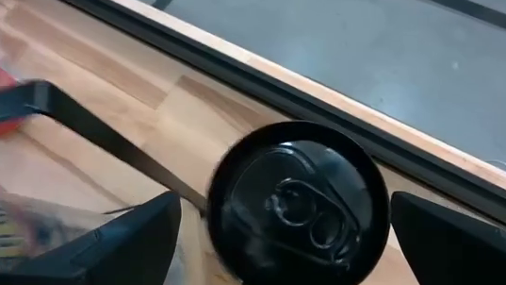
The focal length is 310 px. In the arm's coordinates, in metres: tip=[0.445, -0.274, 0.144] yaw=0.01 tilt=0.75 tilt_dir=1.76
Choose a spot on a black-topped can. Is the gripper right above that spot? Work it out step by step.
Black-topped can: pixel (296, 211)
Spot straight below the gripper: (293, 207)
Error right in the image ≈ 0.003 m
Error up in the image ≈ -0.006 m
Image right, in the arm's axes = (cos(yaw), sin(yaw)) = (cos(0.01), sin(0.01)) = (1.000, 0.010)
Image up, in the arm's axes = (-sin(yaw), cos(yaw)) = (-0.010, 1.000)
Move = error right × image right + error up × image up = 0.003 × (1.000, 0.010) + (-0.006) × (-0.010, 1.000) = (0.003, -0.006) m
New position = tip + move = (0.445, -0.274) + (0.003, -0.006) = (0.448, -0.280) m
Length of the move = √(0.003² + (-0.006)²) = 0.007 m
Lined up (within 0.02 m)? 0.007 < 0.02, so yes
